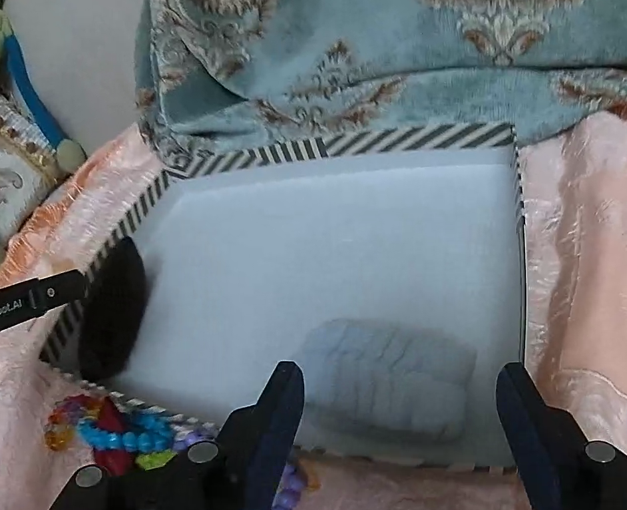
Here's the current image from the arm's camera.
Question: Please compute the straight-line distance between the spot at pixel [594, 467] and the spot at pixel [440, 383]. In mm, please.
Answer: 92 mm

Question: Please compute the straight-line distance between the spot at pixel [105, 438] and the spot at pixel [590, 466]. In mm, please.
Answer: 233 mm

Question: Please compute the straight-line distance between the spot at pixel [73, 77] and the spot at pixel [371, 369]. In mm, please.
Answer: 789 mm

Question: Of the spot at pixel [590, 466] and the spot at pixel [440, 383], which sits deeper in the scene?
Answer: The spot at pixel [440, 383]

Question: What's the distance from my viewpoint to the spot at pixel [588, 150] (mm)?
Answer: 225 mm

